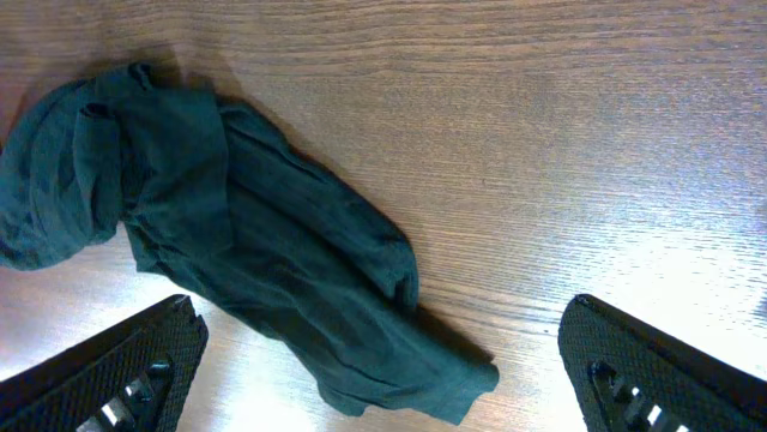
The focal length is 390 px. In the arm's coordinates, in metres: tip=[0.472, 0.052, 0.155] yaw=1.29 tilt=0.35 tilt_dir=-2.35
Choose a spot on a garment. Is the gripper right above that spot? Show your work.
Garment: pixel (163, 160)
Spot straight below the gripper: (460, 205)
Gap right in the picture ≈ -0.199 m
Gap up in the picture ≈ 0.024 m
Picture right, in the arm's axes = (cos(yaw), sin(yaw)) = (cos(1.29), sin(1.29)) = (0.277, 0.961)
Picture up, in the arm's axes = (-sin(yaw), cos(yaw)) = (-0.961, 0.277)
Move = gap right × picture right + gap up × picture up = -0.199 × (0.277, 0.961) + 0.024 × (-0.961, 0.277) = (-0.078, -0.185) m
Goal = tip + move = (0.472, 0.052) + (-0.078, -0.185) = (0.394, -0.133) m
Distance to move = √((-0.078)² + (-0.185)²) = 0.201 m
Lined up (within 0.02 m)? 0.201 ≥ 0.02, so no
